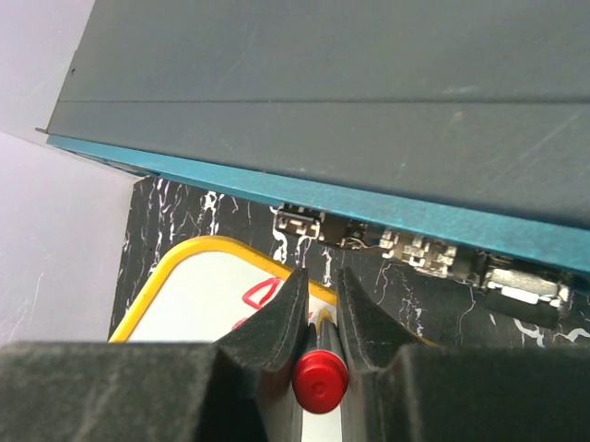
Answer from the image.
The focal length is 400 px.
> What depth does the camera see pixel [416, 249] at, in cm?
Around 6.7 cm
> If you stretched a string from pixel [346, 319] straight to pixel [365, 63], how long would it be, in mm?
Around 58 mm
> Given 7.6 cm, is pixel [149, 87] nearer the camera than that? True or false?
False
